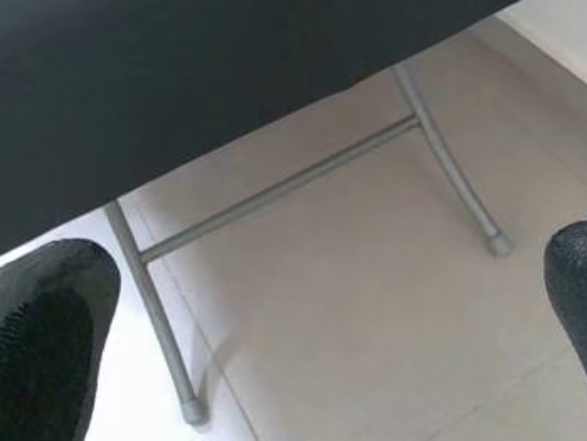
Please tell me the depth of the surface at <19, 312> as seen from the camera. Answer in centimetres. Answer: 8 centimetres
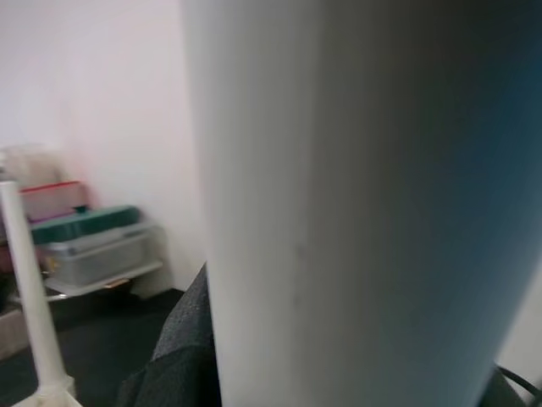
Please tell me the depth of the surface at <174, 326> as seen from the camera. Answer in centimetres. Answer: 7 centimetres
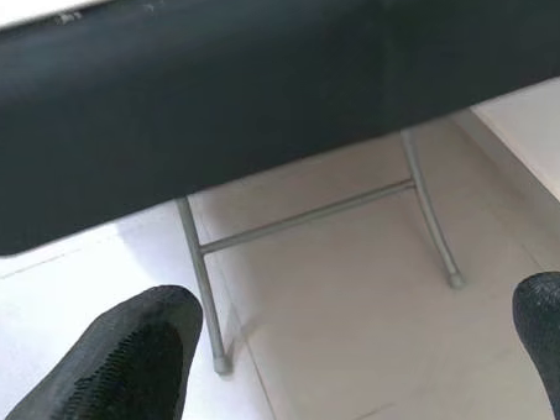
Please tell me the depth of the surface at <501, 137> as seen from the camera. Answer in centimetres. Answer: 107 centimetres
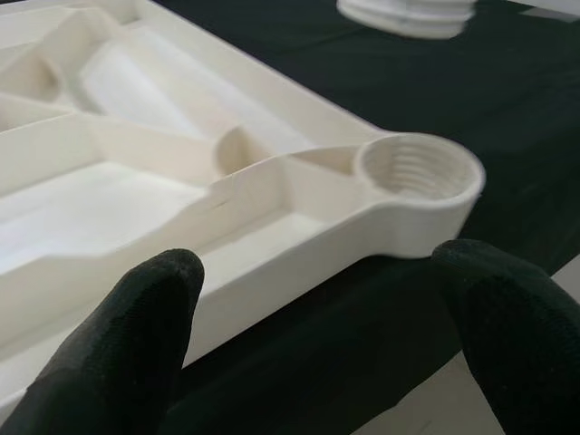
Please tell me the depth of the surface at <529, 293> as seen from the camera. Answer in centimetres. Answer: 7 centimetres
